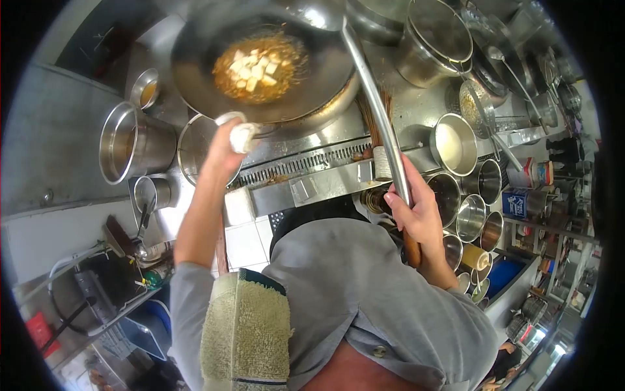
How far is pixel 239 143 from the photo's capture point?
32.7 centimetres

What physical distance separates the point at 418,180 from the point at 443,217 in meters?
0.441

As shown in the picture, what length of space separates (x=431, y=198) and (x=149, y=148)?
66.2 centimetres

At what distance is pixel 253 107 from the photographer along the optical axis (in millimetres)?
412

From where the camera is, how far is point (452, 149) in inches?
20.15

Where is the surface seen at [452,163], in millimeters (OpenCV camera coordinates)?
(490, -111, 510)

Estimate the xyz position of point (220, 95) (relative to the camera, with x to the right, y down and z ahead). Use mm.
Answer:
(-195, -241, 398)

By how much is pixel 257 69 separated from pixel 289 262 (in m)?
0.463

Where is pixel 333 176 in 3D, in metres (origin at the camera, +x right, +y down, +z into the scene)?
(0.084, -0.057, 0.546)

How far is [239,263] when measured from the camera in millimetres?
1391

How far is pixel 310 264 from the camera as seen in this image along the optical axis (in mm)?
281

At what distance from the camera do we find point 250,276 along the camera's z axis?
17.6 centimetres

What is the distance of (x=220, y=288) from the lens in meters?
0.176

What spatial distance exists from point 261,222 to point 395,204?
121.4cm

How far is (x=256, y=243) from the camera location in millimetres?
1383

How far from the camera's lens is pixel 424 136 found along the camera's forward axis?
0.546m
